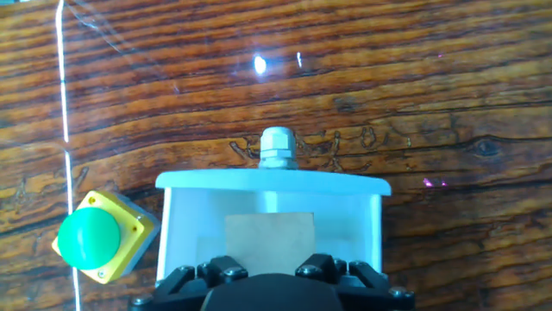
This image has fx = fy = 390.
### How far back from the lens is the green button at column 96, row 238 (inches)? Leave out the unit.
14.7

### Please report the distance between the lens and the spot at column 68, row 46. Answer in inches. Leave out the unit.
19.4

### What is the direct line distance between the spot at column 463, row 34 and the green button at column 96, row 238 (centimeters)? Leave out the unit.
47.6

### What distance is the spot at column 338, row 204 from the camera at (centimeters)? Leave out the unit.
31.8

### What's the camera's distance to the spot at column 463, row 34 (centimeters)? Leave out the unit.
48.7

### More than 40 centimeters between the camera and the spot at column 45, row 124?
Yes

